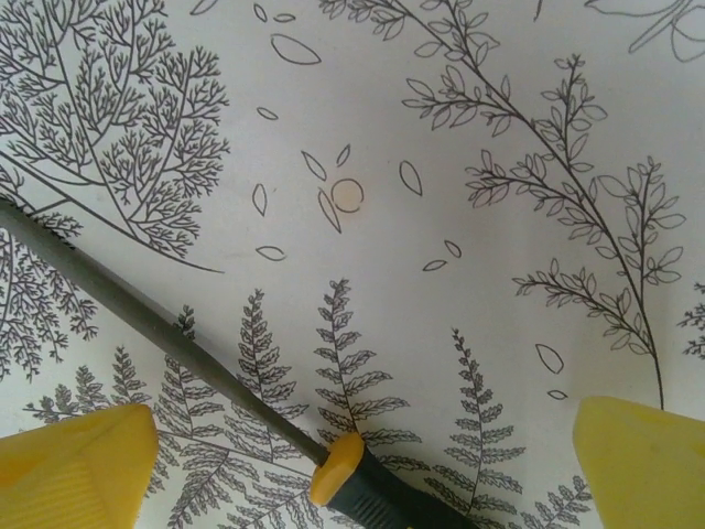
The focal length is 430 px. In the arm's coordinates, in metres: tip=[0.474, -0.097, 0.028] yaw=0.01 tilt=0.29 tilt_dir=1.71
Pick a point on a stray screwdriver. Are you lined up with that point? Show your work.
Stray screwdriver: pixel (350, 482)
Where the gripper would land: (365, 402)
Gap right in the image ≈ -0.003 m
Gap up in the image ≈ -0.014 m
Image right, in the arm's axes = (cos(yaw), sin(yaw)) = (cos(0.01), sin(0.01)) = (1.000, 0.010)
Image up, in the arm's axes = (-sin(yaw), cos(yaw)) = (-0.010, 1.000)
Move = gap right × image right + gap up × image up = -0.003 × (1.000, 0.010) + (-0.014) × (-0.010, 1.000) = (-0.003, -0.014) m
New position = tip + move = (0.474, -0.097) + (-0.003, -0.014) = (0.471, -0.111) m
Length of the move = √((-0.003)² + (-0.014)²) = 0.014 m
Lined up (within 0.02 m)? 0.014 < 0.02, so yes
